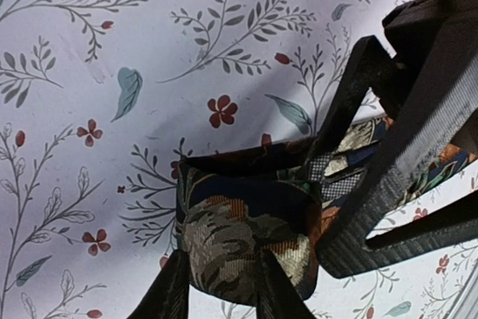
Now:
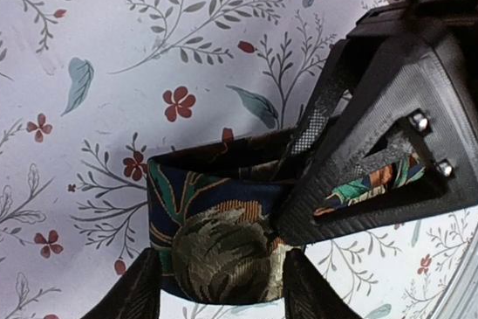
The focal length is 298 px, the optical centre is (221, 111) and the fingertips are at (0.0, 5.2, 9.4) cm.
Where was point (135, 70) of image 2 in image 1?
[181, 79]
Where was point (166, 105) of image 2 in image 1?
[210, 112]
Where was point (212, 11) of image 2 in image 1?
[250, 25]
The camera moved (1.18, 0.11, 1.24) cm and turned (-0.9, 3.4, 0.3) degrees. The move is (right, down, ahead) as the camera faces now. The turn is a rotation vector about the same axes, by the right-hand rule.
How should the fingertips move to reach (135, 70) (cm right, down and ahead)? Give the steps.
Match in image 1: (181, 79)
Lens distortion: too large to triangulate
Depth by eye: about 13.8 cm
Right of the camera: about -4.1 cm
Down from the camera: about -2.0 cm
Offset = (right, down, depth) - fingertips = (-4.1, -2.0, 13.8) - (0.0, 5.2, 9.4) = (-4.1, -7.2, 4.4) cm
Would the fingertips close on that exact spot? no
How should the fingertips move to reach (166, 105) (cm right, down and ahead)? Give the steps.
Match in image 1: (210, 112)
Lens distortion: small
With the camera's turn undone = (210, 112) rotated by (0.9, -3.4, -0.3) degrees = (192, 107)
Parallax in x = 192 - 166 = 26 px
Pixels from centre = 192 - 221 = -29 px
Depth = (focal length * move right - pixels from centre * move ahead) / parallax = (298 * 1.18 - (-29) * 1.24) / 26 = (351.64 - (-35.96)) / 26 = 387.6 / 26 = 14.9 cm
Right of the camera = (x - centre x) * depth / focal length = (166 - 221) * 14.9 / 298 = -2.8 cm
Down from the camera = (y - centre y) * depth / focal length = (105 - 111) * 14.9 / 298 = -0.3 cm
Offset = (right, down, depth) - fingertips = (-2.8, -0.3, 14.9) - (0.0, 5.2, 9.4) = (-2.8, -5.5, 5.5) cm
Would the fingertips close on that exact spot? no
